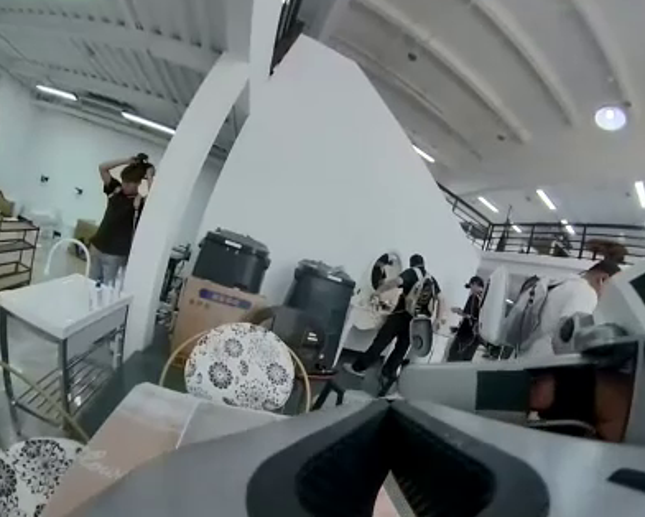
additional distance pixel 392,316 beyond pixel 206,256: 0.64 m
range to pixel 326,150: 2.87 m
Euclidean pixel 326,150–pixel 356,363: 2.48 m
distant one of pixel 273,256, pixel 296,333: pixel 273,256
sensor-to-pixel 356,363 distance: 2.64 m
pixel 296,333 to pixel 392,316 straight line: 1.23 m
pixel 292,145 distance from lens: 2.77 m
